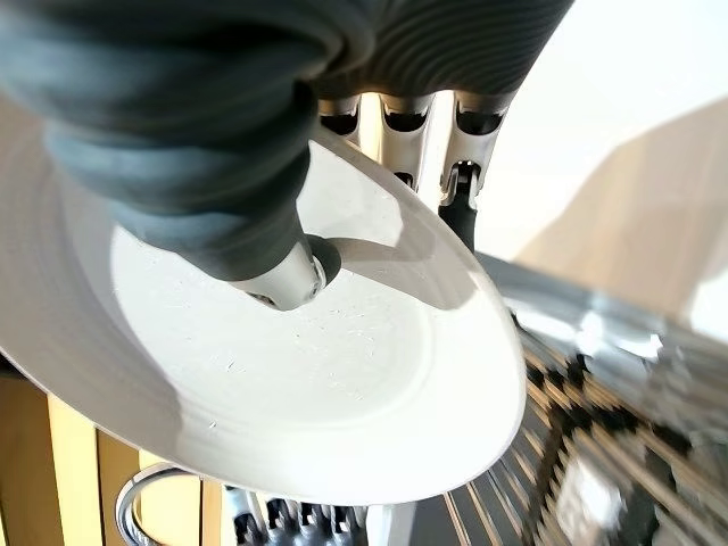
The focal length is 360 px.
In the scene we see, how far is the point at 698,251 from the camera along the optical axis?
27.4cm

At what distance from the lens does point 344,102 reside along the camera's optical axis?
10.2 cm

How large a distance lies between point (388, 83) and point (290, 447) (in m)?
0.198

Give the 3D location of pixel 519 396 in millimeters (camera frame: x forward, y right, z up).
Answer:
(130, 62, -38)

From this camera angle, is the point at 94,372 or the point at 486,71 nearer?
the point at 486,71

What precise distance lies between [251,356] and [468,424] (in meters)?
0.110

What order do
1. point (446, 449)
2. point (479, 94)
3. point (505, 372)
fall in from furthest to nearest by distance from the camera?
point (446, 449)
point (505, 372)
point (479, 94)

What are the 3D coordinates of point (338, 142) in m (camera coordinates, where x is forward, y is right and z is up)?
(0.081, -0.002, 0.033)

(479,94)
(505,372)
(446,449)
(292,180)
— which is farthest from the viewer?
(446,449)

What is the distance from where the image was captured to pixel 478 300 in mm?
110

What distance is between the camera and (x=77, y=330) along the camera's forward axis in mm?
178

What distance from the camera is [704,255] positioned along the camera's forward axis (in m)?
0.272

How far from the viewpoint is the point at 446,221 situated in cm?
12.8

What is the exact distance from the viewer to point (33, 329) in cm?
16.8

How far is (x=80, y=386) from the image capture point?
7.39 inches

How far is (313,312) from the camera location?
0.159 m

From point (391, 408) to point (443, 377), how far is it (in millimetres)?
40

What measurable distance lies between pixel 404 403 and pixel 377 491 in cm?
6.2

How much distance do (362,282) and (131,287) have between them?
4.48 inches

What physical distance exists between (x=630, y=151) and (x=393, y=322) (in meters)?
0.271

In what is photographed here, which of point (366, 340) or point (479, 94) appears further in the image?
point (366, 340)

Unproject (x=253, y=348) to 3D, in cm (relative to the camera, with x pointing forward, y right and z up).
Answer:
(18.2, -4.8, -3.0)

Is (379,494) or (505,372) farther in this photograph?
(379,494)
